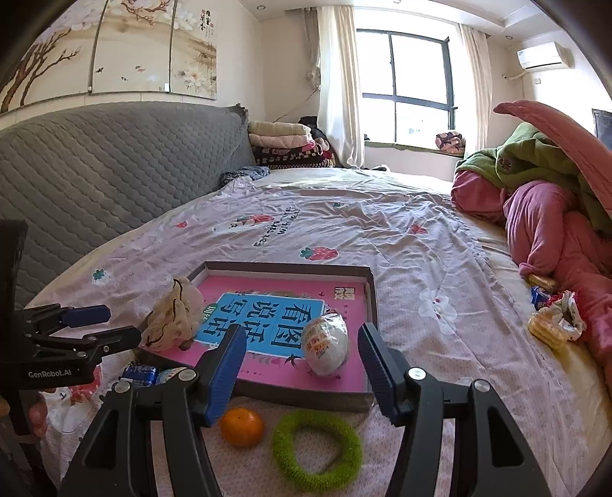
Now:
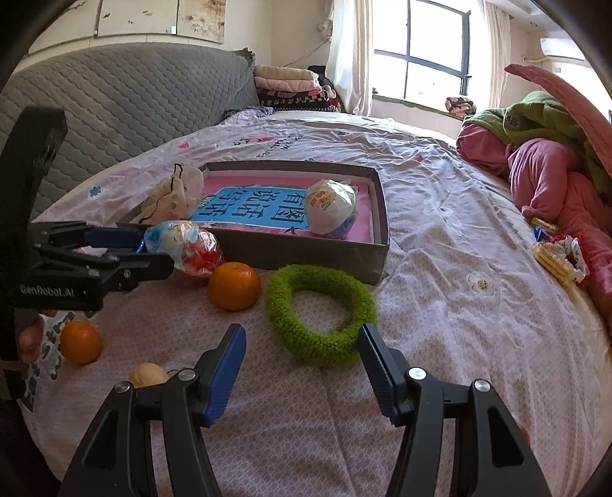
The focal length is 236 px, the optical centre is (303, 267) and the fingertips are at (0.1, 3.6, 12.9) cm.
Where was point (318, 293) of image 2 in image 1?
[315, 430]
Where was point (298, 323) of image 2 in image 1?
[298, 470]
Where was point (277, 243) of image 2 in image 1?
[278, 391]
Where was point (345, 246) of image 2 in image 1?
[338, 394]
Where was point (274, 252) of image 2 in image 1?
[276, 395]
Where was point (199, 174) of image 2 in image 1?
[198, 293]
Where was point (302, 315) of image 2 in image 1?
[302, 452]
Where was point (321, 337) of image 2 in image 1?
[315, 479]
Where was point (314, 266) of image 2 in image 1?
[310, 410]
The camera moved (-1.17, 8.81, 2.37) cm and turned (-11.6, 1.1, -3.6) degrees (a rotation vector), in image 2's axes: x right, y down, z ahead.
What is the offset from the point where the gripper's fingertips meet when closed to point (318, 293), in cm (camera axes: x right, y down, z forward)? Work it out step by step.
Same point in image 1: (315, 430)
Lens distortion: too large to triangulate
Depth by eye ~ 17.2 cm
Right of the camera = (x - centre x) * depth / focal length = (318 - 303) * 17.2 / 236 = 1.1 cm
Down from the camera = (y - centre y) * depth / focal length = (293 - 267) * 17.2 / 236 = 1.9 cm
From the fingertips = (right, down, depth) - fingertips = (1.1, 1.9, 17.2) - (0.1, 3.6, 12.9) = (1.0, -1.7, 4.3) cm
Would closing now pinch that exact spot? no
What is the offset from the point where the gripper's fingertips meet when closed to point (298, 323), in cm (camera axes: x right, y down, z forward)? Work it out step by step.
Same point in image 1: (298, 470)
Lens distortion: too large to triangulate
Depth by eye ~ 12.7 cm
Right of the camera = (x - centre x) * depth / focal length = (298 - 303) * 12.7 / 236 = -0.3 cm
Down from the camera = (y - centre y) * depth / focal length = (323 - 267) * 12.7 / 236 = 3.0 cm
From the fingertips = (right, down, depth) - fingertips = (-0.3, 3.0, 12.7) - (0.1, 3.6, 12.9) = (-0.4, -0.6, -0.2) cm
Would closing now pinch that exact spot? yes
